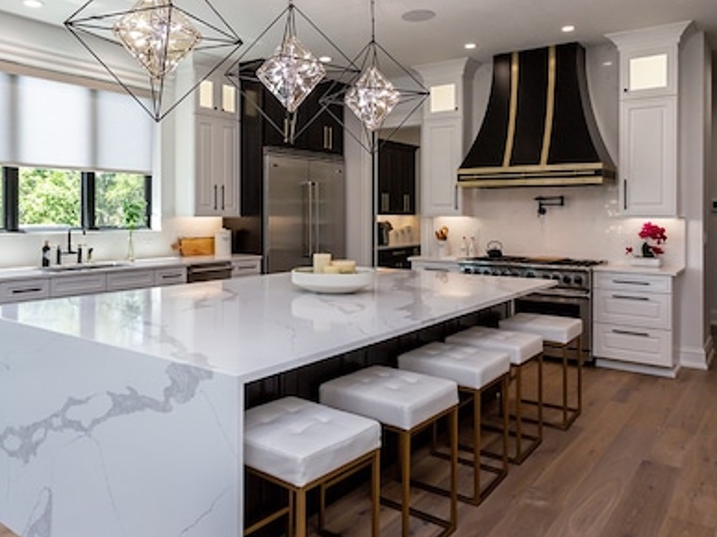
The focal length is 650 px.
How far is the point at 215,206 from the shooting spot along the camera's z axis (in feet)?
20.3

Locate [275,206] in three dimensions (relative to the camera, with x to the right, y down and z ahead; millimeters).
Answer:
(-841, -617, 6460)

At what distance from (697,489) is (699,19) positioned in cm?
379

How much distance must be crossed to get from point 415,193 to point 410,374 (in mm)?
5862

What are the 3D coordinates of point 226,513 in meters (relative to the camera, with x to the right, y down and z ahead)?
(-0.35, 0.66, 1.71)

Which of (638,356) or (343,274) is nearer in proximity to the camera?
(343,274)

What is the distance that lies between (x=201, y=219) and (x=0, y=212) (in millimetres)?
1934

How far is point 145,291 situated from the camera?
10.6ft

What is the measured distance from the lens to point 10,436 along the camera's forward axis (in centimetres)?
244

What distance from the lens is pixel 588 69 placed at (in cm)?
622

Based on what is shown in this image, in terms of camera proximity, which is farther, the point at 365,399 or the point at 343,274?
the point at 343,274

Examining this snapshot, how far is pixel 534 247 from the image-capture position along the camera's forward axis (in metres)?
6.66

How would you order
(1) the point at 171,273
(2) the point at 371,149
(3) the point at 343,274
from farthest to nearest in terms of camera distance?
(2) the point at 371,149 > (1) the point at 171,273 > (3) the point at 343,274

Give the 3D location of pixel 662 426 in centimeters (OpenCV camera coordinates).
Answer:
(181, 95, 408)

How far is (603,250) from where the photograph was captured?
6.32 m

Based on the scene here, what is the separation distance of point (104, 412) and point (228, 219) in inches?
186

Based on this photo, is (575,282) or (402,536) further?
(575,282)

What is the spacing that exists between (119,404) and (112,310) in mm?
769

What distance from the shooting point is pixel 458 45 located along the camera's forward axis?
19.5ft

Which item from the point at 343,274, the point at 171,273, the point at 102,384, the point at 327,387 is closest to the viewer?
the point at 102,384

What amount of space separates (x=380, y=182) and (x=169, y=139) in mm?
2478

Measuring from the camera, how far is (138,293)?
3128mm

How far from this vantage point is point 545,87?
607cm
